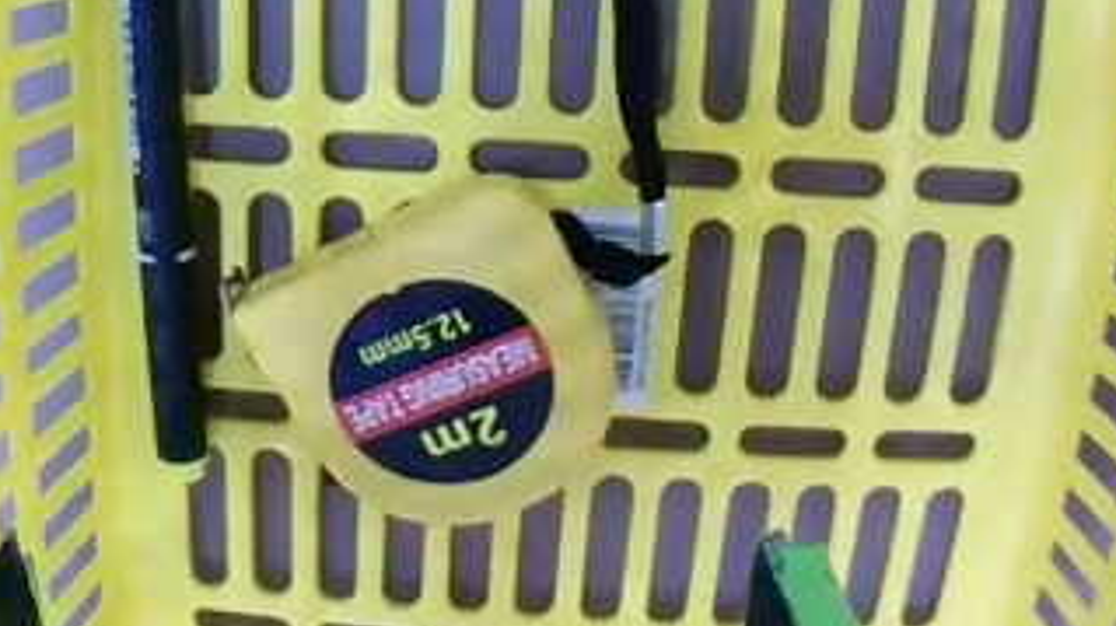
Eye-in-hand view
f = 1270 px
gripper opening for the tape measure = 0.057 m
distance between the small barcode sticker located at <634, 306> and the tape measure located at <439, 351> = 0.041 m
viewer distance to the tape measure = 0.219 m
